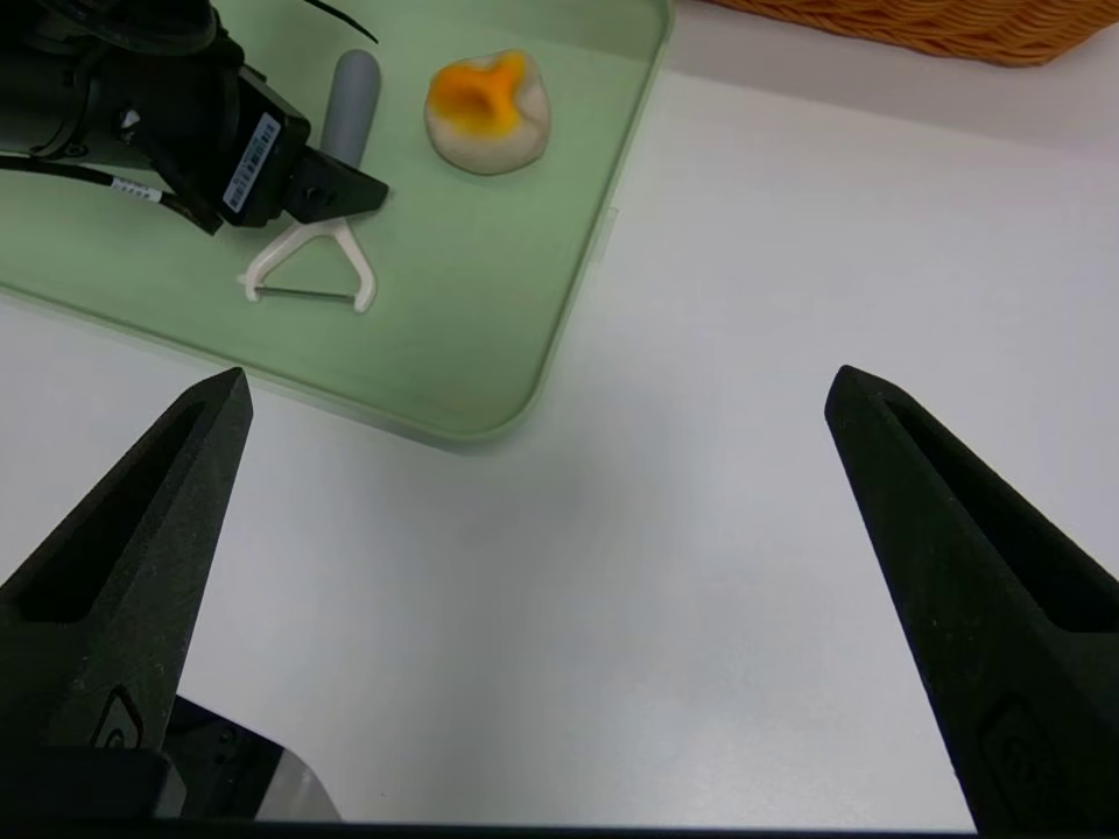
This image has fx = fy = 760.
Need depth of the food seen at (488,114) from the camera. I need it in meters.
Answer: 0.345 m
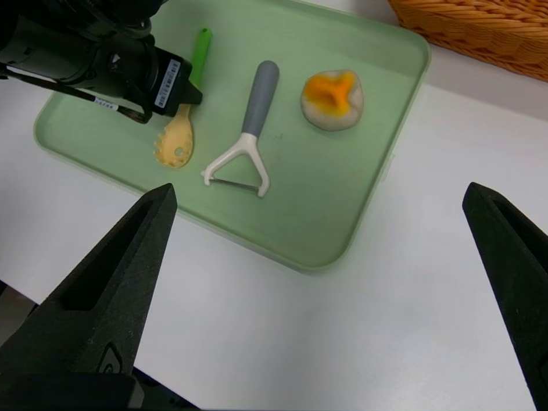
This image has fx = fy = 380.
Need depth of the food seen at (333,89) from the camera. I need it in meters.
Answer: 0.341 m
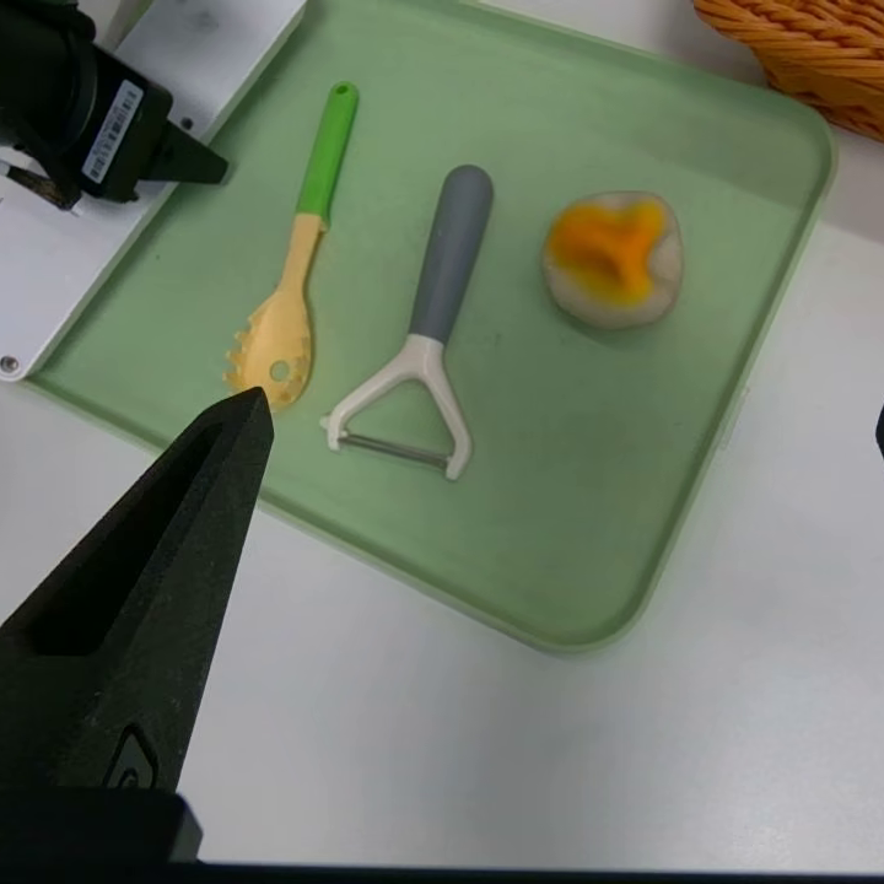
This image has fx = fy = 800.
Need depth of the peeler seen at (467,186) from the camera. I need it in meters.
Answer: 0.362 m
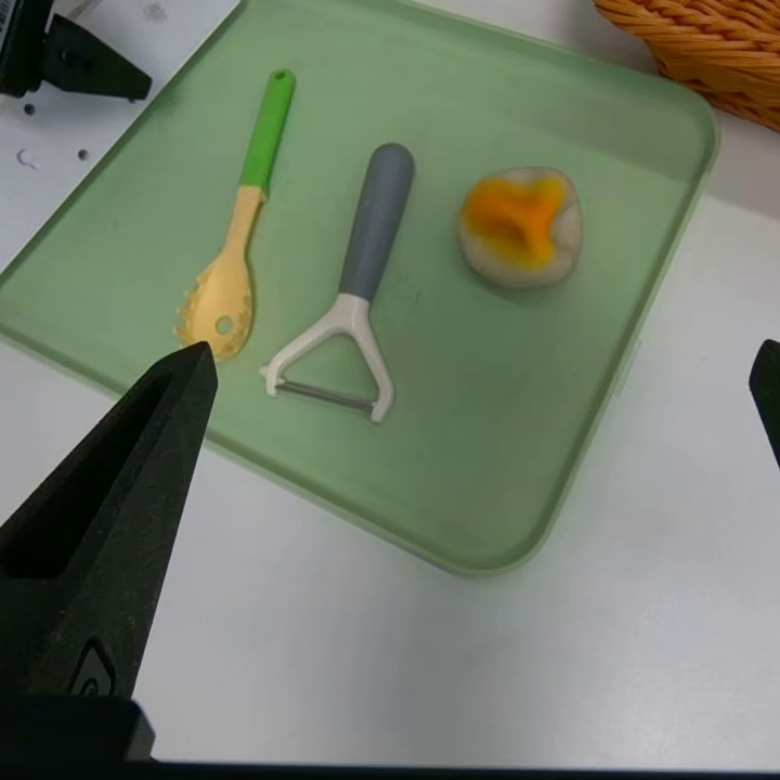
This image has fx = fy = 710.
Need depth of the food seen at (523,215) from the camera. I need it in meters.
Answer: 0.317 m
